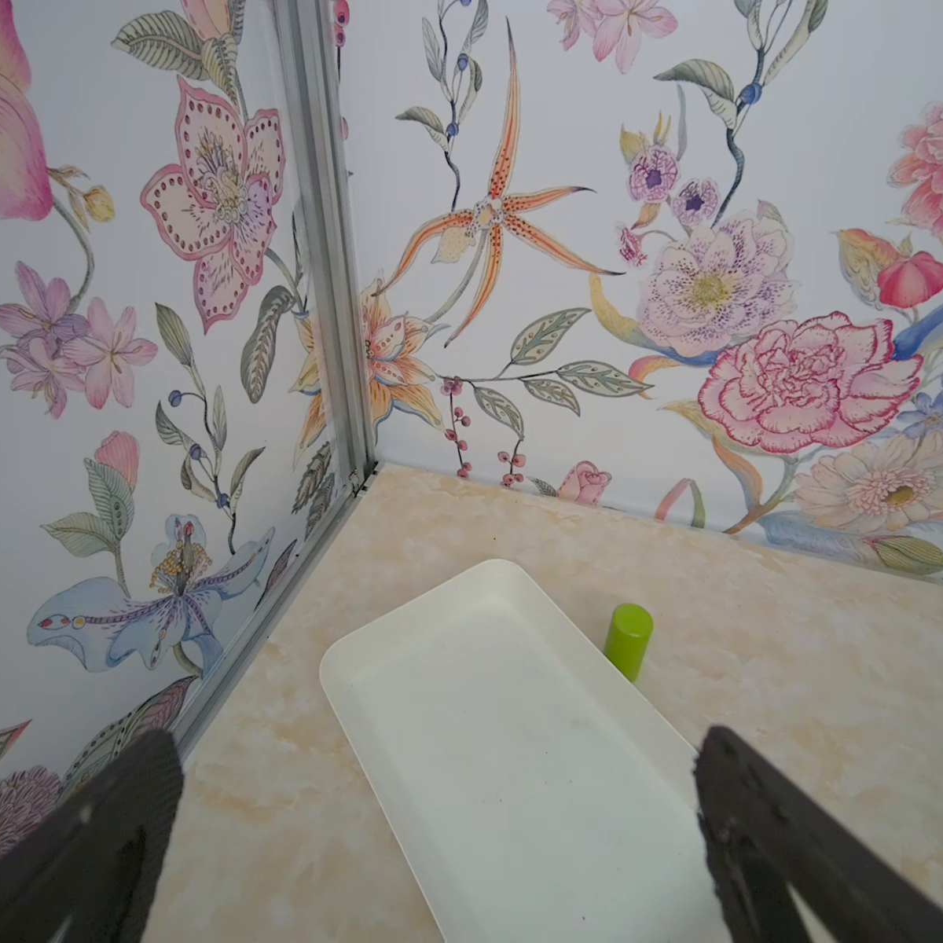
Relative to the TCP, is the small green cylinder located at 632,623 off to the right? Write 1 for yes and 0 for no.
1
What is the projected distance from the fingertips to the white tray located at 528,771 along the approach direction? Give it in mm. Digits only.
177
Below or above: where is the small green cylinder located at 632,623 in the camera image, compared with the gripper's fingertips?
above
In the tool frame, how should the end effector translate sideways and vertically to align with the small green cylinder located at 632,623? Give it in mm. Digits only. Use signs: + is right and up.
[145, -194]
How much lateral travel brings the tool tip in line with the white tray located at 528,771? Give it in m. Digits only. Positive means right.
0.062
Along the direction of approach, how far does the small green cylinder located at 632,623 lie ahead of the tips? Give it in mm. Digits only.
239
